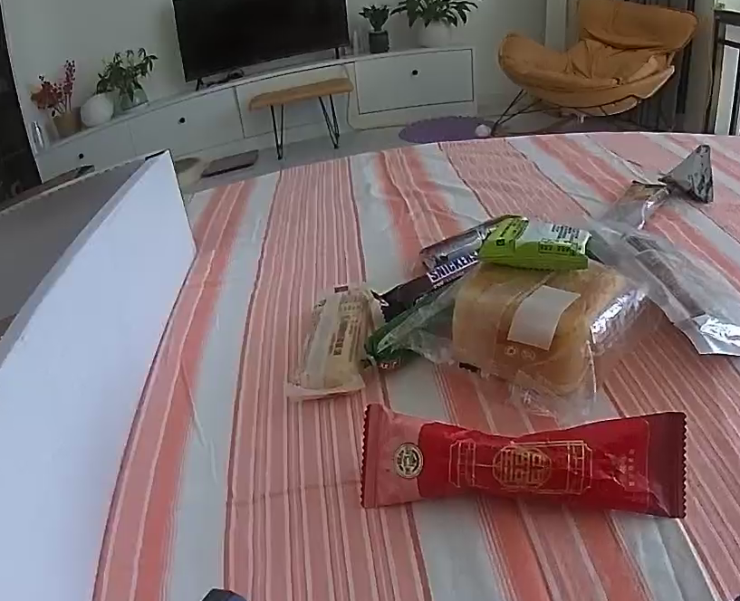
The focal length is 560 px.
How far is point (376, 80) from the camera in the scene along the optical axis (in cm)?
268.2

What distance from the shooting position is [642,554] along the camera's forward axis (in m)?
0.176

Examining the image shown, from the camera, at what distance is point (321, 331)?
0.313 meters

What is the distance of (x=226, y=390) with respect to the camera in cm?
30.7

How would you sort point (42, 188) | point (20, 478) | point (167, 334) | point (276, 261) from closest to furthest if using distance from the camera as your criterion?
point (20, 478)
point (167, 334)
point (276, 261)
point (42, 188)

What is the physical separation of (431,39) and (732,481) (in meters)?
2.886

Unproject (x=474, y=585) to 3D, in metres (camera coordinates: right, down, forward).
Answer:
(0.036, 0.103, 0.180)

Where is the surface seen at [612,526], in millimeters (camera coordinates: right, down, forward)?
(94, 87, 190)

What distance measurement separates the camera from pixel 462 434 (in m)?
0.215

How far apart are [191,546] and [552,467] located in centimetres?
15.7

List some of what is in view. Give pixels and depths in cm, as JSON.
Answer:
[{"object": "red snack pack", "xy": [524, 465], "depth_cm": 19.6}, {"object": "pale wafer pack", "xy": [334, 346], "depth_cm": 29.7}, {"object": "green packet", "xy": [540, 243], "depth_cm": 26.9}, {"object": "white box", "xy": [26, 445], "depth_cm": 19.1}]

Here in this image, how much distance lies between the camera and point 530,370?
246 mm

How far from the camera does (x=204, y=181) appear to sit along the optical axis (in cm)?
254.5

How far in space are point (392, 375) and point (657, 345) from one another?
5.87 inches

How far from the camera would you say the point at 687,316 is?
9.16 inches

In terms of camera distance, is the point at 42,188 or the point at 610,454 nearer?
the point at 610,454

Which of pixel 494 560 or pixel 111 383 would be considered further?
pixel 111 383

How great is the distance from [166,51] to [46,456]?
3.002 meters
